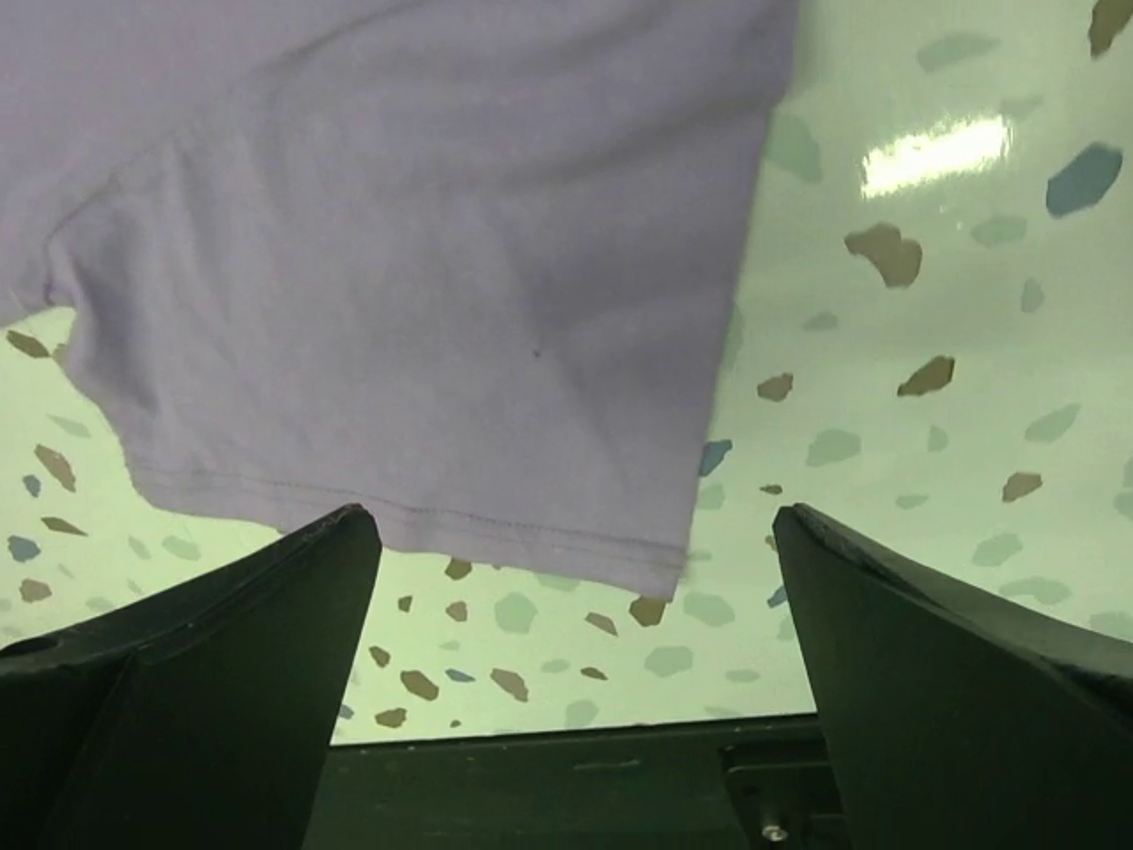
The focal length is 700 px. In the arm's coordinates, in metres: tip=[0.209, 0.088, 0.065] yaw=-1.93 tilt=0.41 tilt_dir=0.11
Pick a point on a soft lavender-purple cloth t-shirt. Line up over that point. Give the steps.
Soft lavender-purple cloth t-shirt: pixel (386, 255)
Spot straight below the gripper: (615, 399)
Offset right in the picture ≈ -0.063 m
Offset up in the picture ≈ 0.039 m
Picture right, in the arm's axes = (cos(yaw), sin(yaw)) = (cos(-1.93), sin(-1.93)) = (-0.352, -0.936)
Picture up, in the arm's axes = (-sin(yaw), cos(yaw)) = (0.936, -0.352)
Move = offset right × picture right + offset up × picture up = -0.063 × (-0.352, -0.936) + 0.039 × (0.936, -0.352) = (0.059, 0.045) m
New position = tip + move = (0.209, 0.088) + (0.059, 0.045) = (0.268, 0.133) m
Length of the move = √(0.059² + 0.045²) = 0.074 m
Lined up already (within 0.02 m)? 0.074 ≥ 0.02, so no
